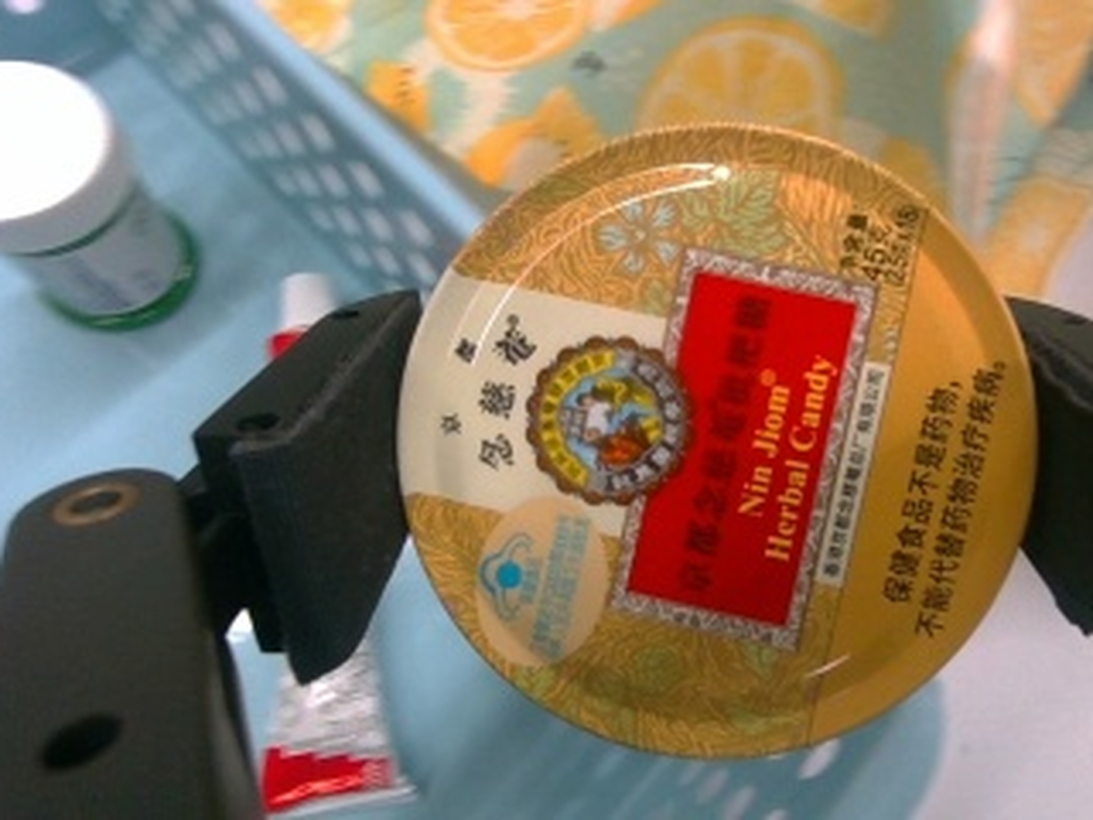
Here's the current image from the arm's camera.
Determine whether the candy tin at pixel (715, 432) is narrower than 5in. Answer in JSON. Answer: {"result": true}
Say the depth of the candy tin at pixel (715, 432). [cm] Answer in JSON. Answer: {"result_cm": 7.4}
